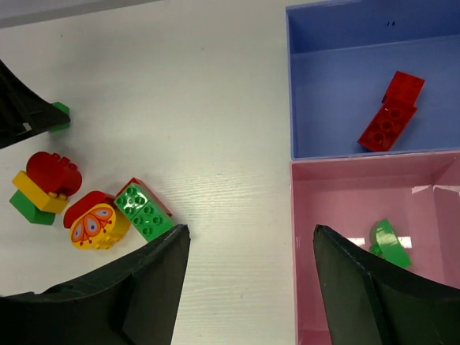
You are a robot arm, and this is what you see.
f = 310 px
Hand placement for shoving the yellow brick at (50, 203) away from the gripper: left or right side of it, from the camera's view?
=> right
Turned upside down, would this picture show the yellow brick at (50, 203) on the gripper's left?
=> no
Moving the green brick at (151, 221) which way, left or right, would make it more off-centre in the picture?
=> left
